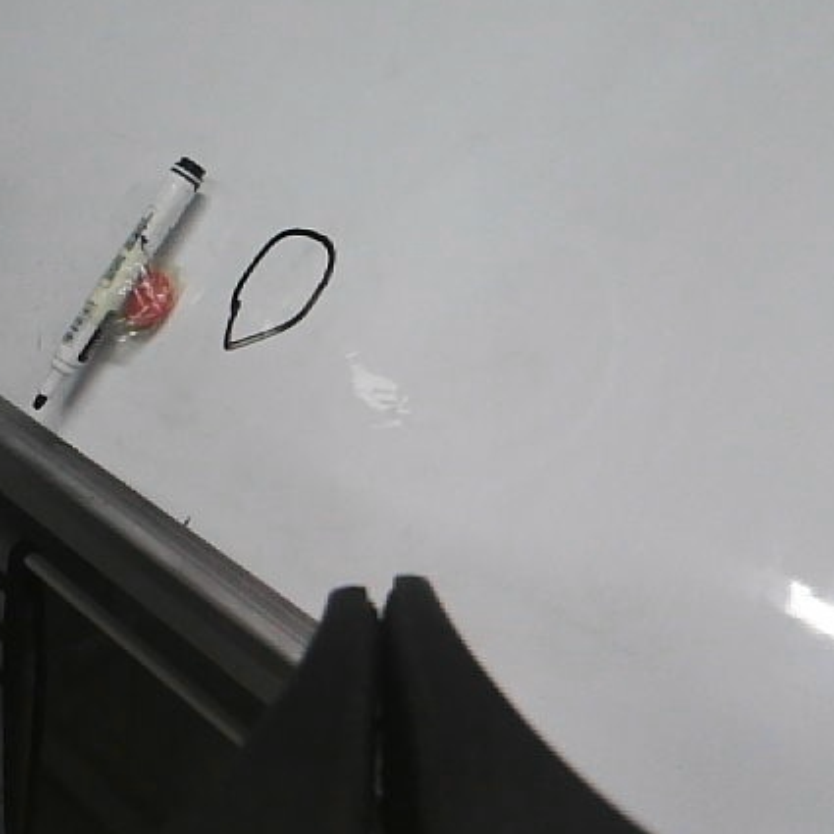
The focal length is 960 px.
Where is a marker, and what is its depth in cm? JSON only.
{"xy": [104, 305], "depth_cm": 45.1}
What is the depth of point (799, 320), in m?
0.335
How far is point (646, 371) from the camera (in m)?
0.354
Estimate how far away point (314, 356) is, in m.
0.420
